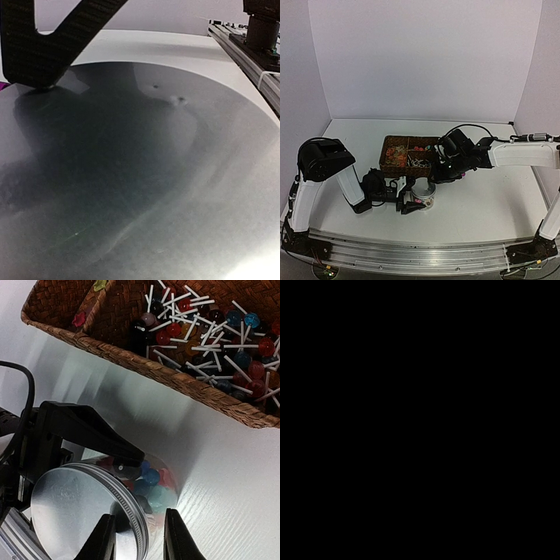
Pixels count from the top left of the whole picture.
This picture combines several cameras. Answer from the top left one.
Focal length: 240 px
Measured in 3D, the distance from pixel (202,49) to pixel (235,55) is 68 mm.
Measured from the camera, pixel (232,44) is 438 mm away.
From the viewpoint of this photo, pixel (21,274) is 25 mm away.
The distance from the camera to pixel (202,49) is 427 mm.
